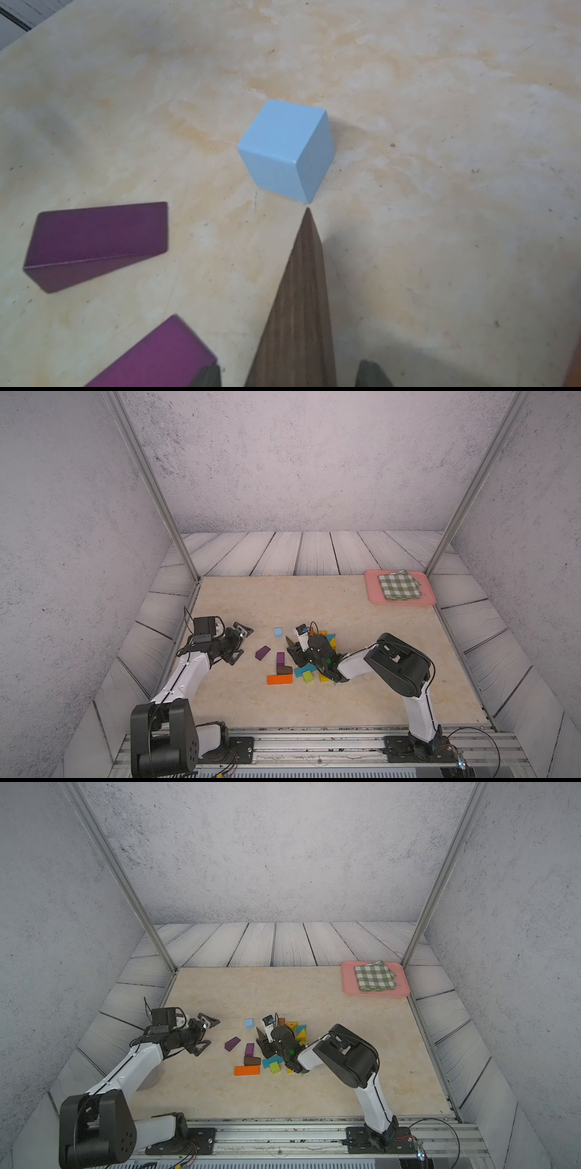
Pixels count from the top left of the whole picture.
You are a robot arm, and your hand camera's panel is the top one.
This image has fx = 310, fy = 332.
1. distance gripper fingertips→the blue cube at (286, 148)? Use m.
0.072 metres.
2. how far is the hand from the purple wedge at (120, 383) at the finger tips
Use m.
0.059 metres.
